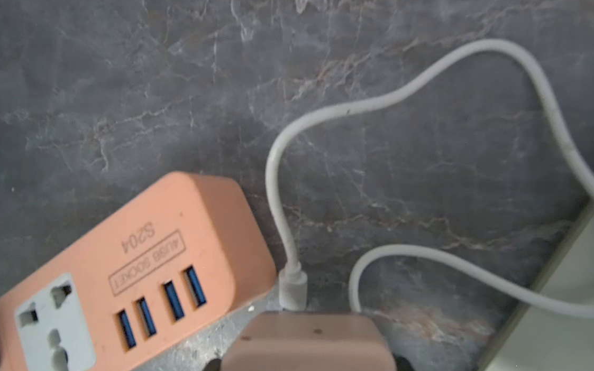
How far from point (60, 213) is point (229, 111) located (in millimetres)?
100

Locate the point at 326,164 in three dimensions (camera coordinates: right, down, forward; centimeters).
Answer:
(1.2, -0.8, 13.9)

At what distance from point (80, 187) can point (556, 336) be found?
0.651 ft

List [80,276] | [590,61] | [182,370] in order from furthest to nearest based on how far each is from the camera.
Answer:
[182,370] > [80,276] > [590,61]

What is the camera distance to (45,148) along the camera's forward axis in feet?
0.582

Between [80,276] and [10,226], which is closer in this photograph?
[80,276]

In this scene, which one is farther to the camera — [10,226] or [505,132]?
[10,226]

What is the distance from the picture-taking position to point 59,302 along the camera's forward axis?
14.0cm

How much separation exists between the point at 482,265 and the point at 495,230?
0.041 feet

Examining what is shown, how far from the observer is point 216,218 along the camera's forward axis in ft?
0.399

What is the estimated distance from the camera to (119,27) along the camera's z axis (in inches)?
6.41

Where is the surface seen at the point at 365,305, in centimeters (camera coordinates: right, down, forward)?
(2.7, 4.3, 13.7)

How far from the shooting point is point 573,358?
10.8cm

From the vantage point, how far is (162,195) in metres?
0.124

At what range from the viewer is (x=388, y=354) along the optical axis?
8.0 centimetres

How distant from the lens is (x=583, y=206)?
0.378ft

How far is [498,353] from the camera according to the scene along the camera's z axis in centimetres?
11.4

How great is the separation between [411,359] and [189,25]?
0.155 metres

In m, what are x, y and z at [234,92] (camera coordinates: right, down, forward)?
(-0.026, -0.037, 0.149)

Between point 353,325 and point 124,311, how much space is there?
0.083 meters

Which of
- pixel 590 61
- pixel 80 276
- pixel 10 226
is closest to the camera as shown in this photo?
pixel 590 61

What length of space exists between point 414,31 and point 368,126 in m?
0.036

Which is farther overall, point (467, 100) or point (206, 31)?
point (206, 31)
